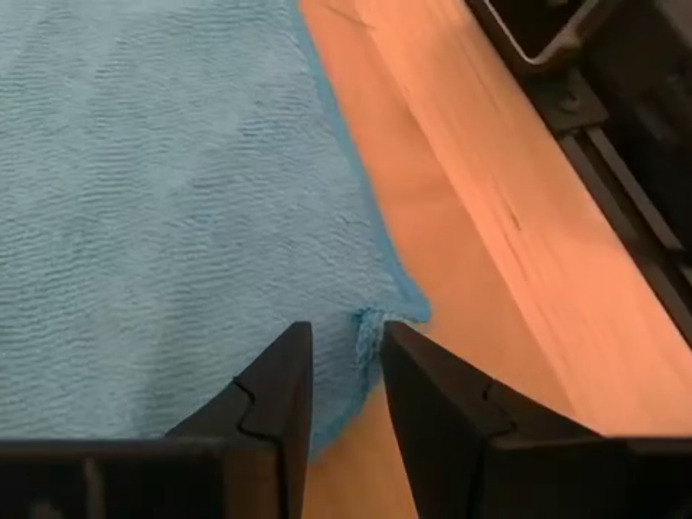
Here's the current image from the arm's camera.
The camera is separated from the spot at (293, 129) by 14.5 centimetres.
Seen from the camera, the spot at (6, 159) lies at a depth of 12.4 centimetres.
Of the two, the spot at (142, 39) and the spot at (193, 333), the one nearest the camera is the spot at (193, 333).
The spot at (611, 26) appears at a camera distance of 14.8 centimetres.
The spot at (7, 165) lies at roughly 12.3 centimetres from the camera.
